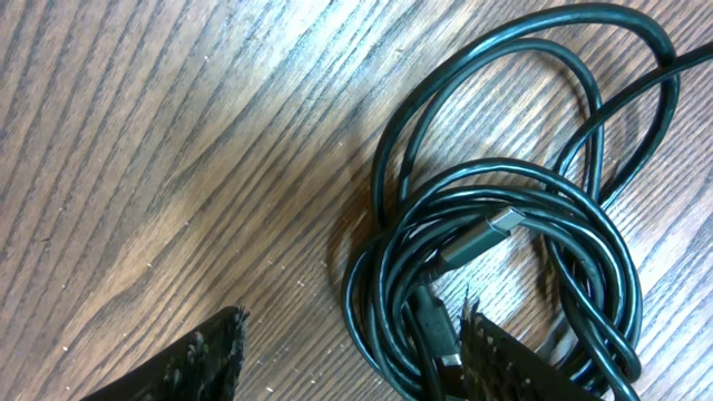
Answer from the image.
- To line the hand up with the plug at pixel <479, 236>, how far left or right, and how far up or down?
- right 1.6 inches and up 0.4 inches
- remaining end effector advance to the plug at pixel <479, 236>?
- approximately 1.1 inches
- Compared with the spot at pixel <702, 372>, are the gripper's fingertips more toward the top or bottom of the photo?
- top
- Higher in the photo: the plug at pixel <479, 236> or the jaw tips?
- the plug at pixel <479, 236>
